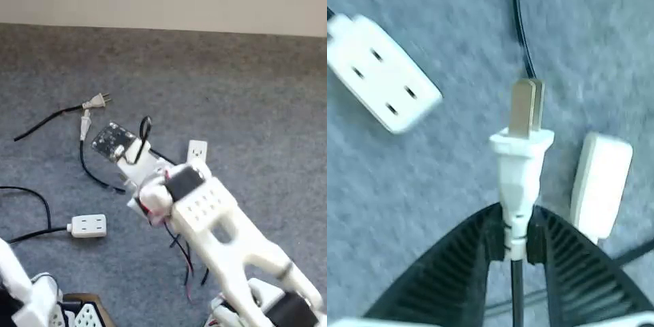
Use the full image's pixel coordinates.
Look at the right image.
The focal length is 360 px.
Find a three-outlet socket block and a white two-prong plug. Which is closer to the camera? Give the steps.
Three-outlet socket block: pixel (381, 72), depth ≈ 17.2 cm
White two-prong plug: pixel (518, 166), depth ≈ 11.1 cm
Compare the depths: 11.1 < 17.2
Closer: white two-prong plug
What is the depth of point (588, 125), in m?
0.20
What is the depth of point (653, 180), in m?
0.21
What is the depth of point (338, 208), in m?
0.19
